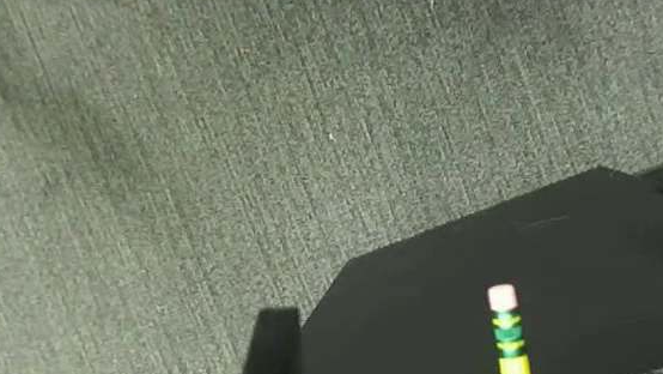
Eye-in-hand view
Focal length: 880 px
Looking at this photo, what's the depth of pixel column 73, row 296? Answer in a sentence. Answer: Pixel column 73, row 296 lies at roughly 1170 millimeters from the camera.
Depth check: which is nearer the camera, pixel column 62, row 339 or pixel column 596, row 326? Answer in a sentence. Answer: Of pixel column 62, row 339 and pixel column 596, row 326, the one in front from the camera's view is pixel column 596, row 326.
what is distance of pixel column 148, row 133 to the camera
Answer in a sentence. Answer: Looking through the camera, pixel column 148, row 133 is about 1143 millimeters away.
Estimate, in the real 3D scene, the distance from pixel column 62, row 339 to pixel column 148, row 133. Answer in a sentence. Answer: A straight line from pixel column 62, row 339 to pixel column 148, row 133 would be 299 millimeters long.
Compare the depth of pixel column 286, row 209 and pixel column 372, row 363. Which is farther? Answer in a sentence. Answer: Of the pair pixel column 286, row 209 and pixel column 372, row 363, the one farther out is pixel column 286, row 209.
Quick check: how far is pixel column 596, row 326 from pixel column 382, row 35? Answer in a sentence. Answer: A straight line from pixel column 596, row 326 to pixel column 382, row 35 would be 748 millimeters long.
